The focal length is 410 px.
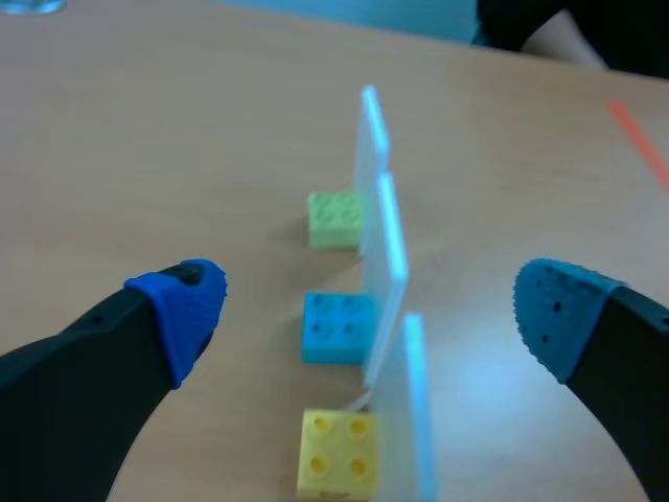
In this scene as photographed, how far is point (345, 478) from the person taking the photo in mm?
170

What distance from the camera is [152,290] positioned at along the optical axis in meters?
0.088

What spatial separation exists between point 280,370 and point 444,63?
47.2 centimetres

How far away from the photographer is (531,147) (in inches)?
16.38

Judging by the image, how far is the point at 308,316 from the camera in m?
0.219

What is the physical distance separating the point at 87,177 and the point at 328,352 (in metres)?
0.228

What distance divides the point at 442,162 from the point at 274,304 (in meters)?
0.216

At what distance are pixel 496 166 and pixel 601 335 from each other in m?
0.330

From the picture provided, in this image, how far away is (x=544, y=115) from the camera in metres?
0.470

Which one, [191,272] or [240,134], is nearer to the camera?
[191,272]

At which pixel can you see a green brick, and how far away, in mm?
[337, 219], 271 mm

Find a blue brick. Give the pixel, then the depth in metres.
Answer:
[337,327], 0.217 metres

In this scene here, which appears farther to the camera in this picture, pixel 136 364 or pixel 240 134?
pixel 240 134

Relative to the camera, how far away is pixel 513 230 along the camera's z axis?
12.77 inches

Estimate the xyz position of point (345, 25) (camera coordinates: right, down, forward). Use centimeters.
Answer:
(1.0, -32.6, 56.8)

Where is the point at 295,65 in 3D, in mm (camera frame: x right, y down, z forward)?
(-49, -221, 465)

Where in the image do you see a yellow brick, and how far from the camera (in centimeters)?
(337,453), 17.6 centimeters

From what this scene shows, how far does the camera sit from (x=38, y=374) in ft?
0.198

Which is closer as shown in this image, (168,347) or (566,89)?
(168,347)

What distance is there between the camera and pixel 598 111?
0.500 meters
